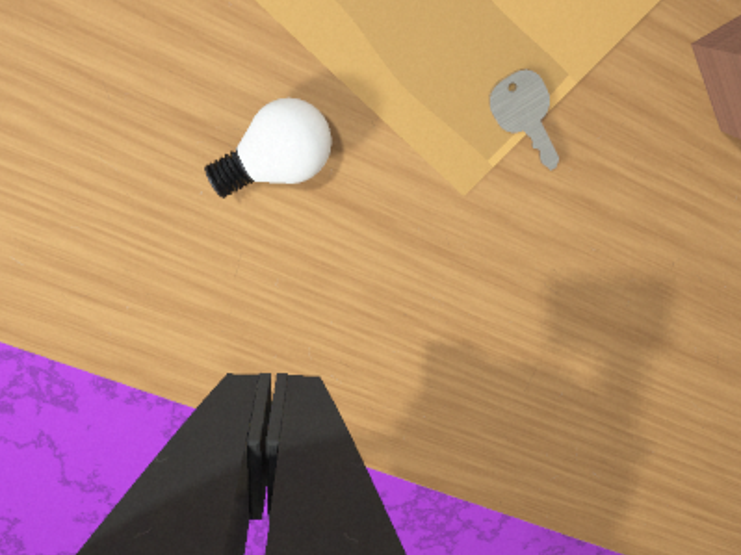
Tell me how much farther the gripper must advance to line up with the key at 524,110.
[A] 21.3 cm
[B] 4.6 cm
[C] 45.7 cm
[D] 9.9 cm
[A]

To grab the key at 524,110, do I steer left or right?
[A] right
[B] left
[A]

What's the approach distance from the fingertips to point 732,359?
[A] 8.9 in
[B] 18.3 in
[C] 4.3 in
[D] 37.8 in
[A]

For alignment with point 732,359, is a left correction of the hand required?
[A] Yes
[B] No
[B]

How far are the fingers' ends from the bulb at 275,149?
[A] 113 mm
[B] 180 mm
[B]

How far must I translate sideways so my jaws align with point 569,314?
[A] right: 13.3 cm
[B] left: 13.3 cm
[A]

